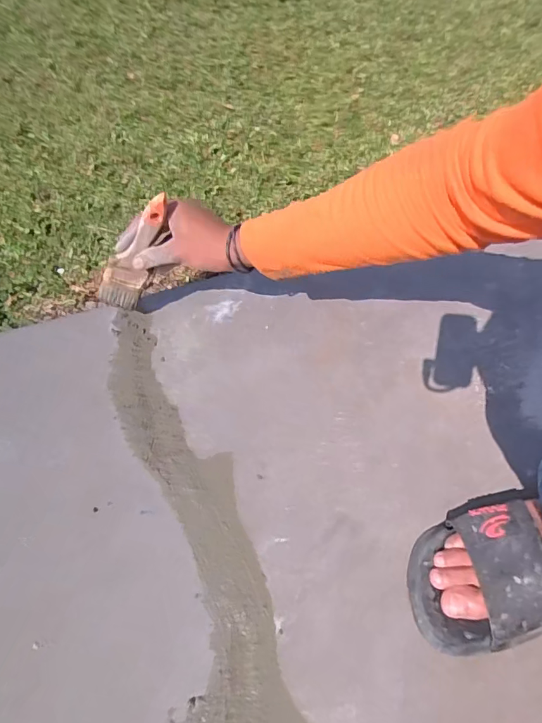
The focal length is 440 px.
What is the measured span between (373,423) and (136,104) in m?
0.80

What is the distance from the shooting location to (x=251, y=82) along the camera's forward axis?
38.02 inches

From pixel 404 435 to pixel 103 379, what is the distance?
38.6 centimetres

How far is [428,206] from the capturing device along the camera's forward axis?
36.4 cm

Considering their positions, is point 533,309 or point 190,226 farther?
point 533,309

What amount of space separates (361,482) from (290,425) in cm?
10.8

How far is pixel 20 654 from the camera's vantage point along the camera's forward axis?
42.1cm

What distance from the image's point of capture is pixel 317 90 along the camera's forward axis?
37.99 inches

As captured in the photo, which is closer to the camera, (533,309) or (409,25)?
(533,309)

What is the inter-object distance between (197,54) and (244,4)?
10.74 inches

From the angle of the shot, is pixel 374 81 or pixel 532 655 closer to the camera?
pixel 532 655

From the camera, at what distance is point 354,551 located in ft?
1.57

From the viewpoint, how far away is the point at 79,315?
0.63 meters

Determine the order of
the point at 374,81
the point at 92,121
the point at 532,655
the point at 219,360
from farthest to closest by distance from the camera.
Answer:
1. the point at 374,81
2. the point at 92,121
3. the point at 219,360
4. the point at 532,655

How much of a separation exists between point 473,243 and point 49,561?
51.2 cm

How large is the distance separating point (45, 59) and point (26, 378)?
2.658 feet

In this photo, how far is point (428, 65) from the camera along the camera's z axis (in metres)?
1.03

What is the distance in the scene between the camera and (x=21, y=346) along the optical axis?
588mm

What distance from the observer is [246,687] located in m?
0.41

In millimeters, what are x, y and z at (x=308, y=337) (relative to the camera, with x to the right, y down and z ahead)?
(53, -34, 620)

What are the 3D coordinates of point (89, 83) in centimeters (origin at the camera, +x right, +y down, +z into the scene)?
(-38.2, -58.5, 93.2)

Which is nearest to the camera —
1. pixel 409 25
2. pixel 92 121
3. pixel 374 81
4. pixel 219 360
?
pixel 219 360

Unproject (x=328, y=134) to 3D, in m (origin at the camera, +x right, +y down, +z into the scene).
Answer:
(0.116, -0.454, 0.886)
